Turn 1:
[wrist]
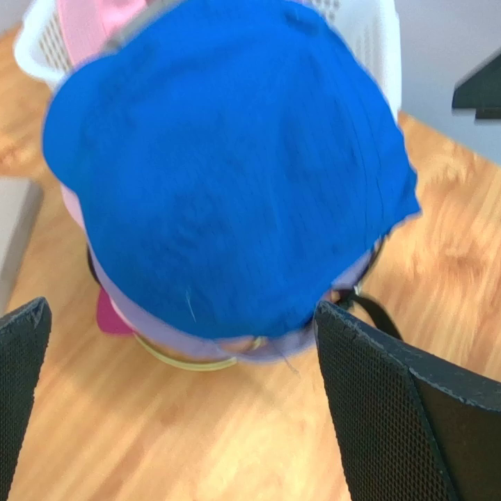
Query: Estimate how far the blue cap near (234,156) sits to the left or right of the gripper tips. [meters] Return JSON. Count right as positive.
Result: {"right_m": 0.02}
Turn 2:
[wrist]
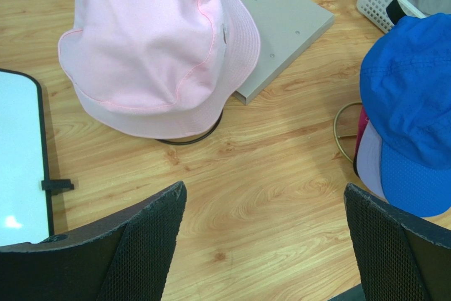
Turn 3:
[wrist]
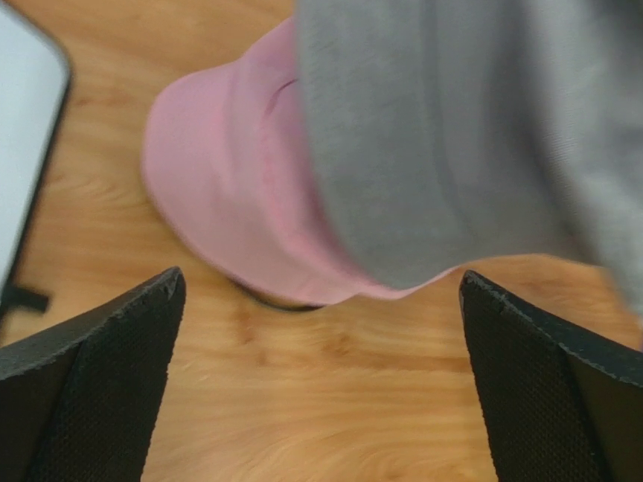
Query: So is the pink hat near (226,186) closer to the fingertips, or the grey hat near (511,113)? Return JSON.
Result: {"result": "grey hat"}
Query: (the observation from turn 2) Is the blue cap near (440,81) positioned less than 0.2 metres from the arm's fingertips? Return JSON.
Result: {"result": false}
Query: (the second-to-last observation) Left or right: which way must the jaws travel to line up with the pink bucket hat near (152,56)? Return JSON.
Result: {"result": "left"}
